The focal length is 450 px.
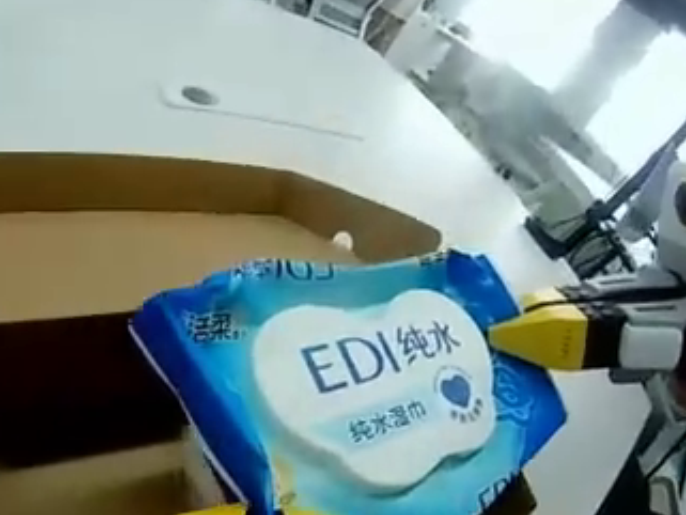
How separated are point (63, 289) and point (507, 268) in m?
0.582

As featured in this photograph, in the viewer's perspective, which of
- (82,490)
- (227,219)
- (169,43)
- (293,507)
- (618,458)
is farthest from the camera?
(169,43)

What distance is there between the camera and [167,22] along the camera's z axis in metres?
0.613

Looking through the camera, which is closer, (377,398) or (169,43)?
(377,398)

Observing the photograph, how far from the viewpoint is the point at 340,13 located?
2.780 m

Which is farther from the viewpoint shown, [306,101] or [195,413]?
[306,101]

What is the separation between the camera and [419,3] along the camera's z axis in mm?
3130

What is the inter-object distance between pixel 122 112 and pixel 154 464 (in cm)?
33.9

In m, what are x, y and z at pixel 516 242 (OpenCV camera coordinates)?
(0.291, -0.029, 0.716)

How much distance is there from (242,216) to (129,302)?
0.190 meters

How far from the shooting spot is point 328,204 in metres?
0.344

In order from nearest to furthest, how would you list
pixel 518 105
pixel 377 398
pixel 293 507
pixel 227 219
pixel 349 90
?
pixel 293 507 < pixel 377 398 < pixel 227 219 < pixel 349 90 < pixel 518 105

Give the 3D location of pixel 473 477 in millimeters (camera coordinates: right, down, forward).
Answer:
(51, 78, 147)

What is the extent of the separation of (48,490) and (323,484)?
0.144 m

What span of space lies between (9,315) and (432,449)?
157mm

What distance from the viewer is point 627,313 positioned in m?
0.179

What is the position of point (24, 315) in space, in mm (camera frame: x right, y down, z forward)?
(-111, 19, 129)

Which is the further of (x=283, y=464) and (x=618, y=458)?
(x=618, y=458)

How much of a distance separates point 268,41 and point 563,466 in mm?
797

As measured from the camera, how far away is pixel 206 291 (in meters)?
0.130

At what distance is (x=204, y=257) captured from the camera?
0.233 metres

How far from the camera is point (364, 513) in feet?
0.382

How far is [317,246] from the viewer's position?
31.1 cm
